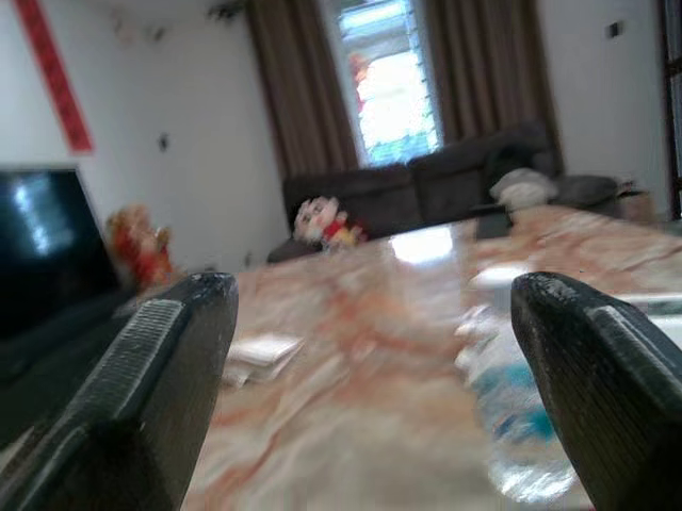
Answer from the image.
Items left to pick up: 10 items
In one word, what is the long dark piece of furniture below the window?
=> Sofa
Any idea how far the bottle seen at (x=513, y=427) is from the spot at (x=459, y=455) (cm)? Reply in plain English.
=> Around 5.4 cm.
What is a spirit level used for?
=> A spirit level is used to check whether a surface is level or upright.
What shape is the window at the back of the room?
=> A tall rectangle
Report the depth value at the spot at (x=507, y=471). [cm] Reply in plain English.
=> Approximately 27.4 cm.
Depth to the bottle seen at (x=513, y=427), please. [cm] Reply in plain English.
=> It's 26.5 cm away.
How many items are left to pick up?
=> There are 10 items left to pick up.
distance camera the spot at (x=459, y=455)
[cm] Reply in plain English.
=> It's 30.1 cm away.
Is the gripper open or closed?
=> The gripper is open.
